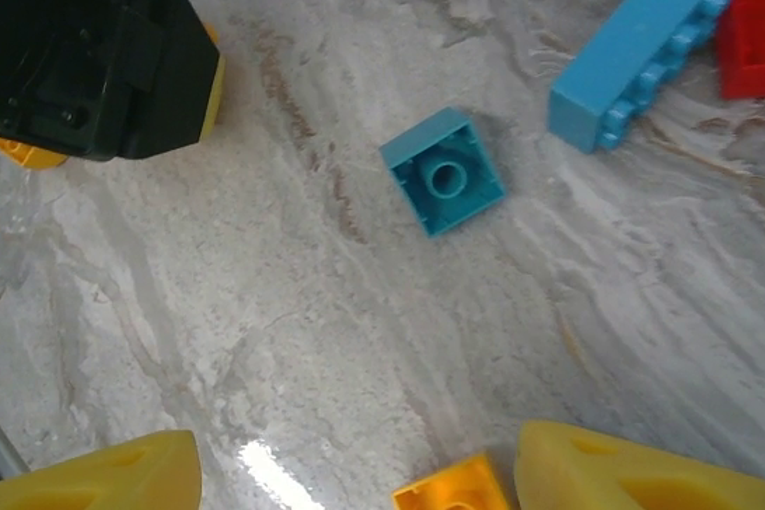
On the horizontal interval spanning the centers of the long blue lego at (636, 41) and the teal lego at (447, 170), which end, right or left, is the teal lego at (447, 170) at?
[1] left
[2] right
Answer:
[1] left
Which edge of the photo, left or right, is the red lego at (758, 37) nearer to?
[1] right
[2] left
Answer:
[1] right
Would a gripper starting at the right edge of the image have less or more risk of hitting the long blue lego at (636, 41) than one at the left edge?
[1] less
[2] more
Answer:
[2] more
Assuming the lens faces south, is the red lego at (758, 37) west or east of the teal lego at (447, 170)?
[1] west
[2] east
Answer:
[1] west
